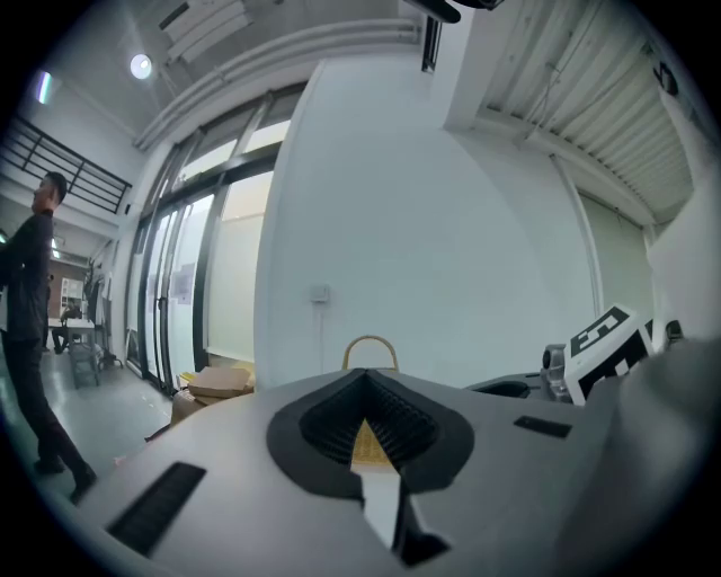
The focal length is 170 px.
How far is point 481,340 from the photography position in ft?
2.38

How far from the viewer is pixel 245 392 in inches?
25.11

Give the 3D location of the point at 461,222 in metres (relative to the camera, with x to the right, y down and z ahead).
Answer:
(0.527, -0.343, 0.809)

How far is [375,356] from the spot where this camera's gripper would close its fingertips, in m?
0.70

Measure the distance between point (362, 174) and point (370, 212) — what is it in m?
0.27

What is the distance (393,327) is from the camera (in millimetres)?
767

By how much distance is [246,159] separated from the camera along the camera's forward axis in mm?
1325

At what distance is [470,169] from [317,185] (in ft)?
3.17

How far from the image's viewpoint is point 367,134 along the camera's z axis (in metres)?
0.94

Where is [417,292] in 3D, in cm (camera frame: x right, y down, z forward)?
(25.6, 2.8, 78.0)

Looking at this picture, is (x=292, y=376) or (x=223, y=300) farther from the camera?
(x=223, y=300)

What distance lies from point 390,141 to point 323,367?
1.41 meters

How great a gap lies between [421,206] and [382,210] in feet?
0.70

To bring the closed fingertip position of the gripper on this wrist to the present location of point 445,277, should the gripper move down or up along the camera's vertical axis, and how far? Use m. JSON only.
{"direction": "up", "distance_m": 0.095}

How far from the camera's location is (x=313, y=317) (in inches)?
31.53

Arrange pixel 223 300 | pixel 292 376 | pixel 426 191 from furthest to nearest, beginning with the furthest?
pixel 223 300 → pixel 426 191 → pixel 292 376

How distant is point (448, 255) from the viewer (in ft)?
2.60

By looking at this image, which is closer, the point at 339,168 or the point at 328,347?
the point at 328,347

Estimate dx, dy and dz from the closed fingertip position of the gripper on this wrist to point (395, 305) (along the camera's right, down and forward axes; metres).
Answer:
(0.145, 0.038, 0.669)

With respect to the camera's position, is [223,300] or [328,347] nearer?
[328,347]

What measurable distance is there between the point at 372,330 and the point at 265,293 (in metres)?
0.58

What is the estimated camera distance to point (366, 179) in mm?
881

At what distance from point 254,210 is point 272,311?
46.13 inches

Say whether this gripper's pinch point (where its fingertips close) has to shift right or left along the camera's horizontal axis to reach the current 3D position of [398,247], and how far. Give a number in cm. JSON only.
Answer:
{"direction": "right", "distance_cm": 16.5}

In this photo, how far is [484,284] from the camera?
0.76 metres

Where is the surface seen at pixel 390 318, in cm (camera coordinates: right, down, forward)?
(12.6, 14.8, 77.3)

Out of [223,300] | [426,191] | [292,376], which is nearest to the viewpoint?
[292,376]
